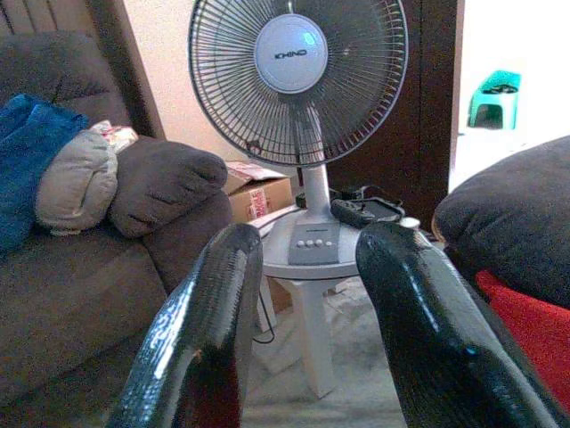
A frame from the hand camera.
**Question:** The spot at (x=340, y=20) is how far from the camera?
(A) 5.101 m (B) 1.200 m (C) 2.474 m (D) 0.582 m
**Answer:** (D) 0.582 m

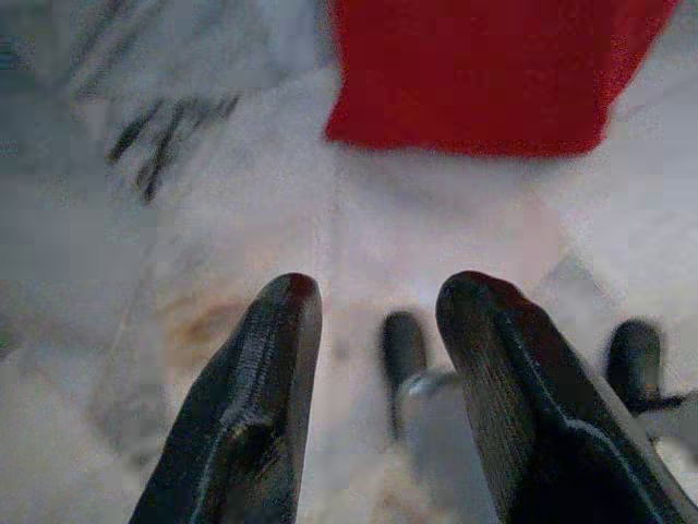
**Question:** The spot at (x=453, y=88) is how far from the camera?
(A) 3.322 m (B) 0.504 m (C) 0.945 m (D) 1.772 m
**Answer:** (B) 0.504 m

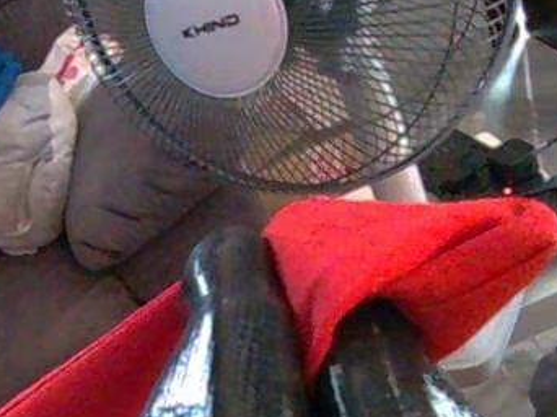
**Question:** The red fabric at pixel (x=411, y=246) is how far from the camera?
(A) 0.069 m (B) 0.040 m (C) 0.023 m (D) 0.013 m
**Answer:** (A) 0.069 m

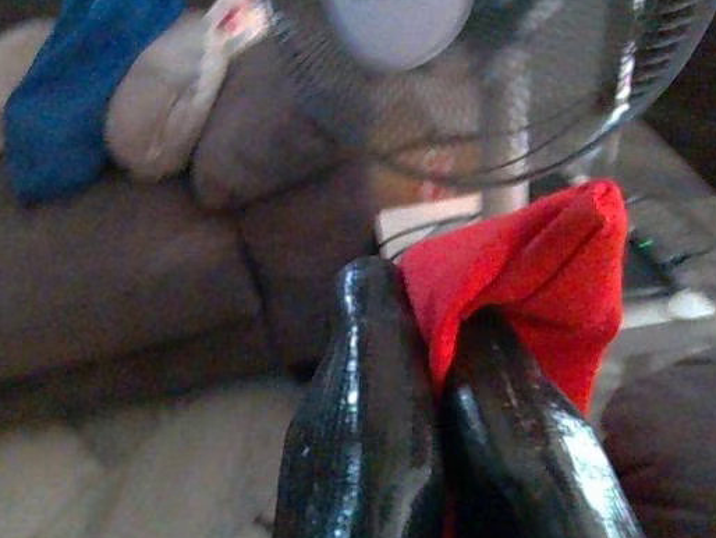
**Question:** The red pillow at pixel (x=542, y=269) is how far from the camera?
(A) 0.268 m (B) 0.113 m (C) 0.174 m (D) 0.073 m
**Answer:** (D) 0.073 m

